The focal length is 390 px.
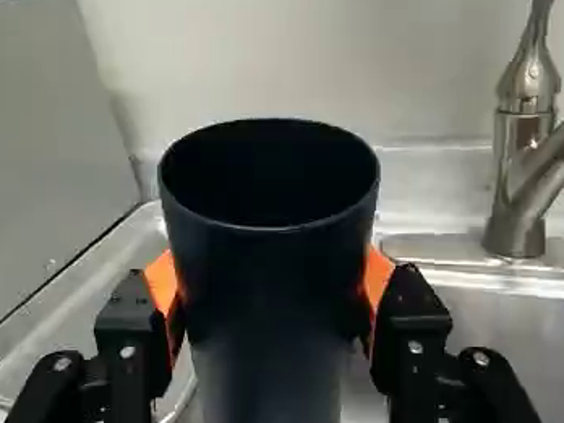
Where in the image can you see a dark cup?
(271, 247)

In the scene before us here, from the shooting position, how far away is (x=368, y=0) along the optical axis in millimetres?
421

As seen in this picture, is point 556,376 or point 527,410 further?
point 556,376

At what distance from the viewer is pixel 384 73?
457 millimetres

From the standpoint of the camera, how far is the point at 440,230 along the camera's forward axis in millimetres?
470

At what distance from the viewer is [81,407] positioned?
116 mm

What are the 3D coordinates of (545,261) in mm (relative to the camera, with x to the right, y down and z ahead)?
(252, 47, 385)

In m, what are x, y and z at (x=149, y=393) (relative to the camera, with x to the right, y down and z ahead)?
(-0.039, 0.053, 0.117)

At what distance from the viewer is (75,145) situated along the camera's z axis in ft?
1.48

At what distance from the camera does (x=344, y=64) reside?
46.3 centimetres

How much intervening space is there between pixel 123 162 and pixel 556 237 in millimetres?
534

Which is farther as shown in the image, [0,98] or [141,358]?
[0,98]

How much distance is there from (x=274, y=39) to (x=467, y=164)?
0.909ft

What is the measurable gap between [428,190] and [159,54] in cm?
40.4

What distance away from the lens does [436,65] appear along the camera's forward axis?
0.44m

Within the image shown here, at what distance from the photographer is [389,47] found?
1.447 ft

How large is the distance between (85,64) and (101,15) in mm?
108

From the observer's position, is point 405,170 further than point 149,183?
No
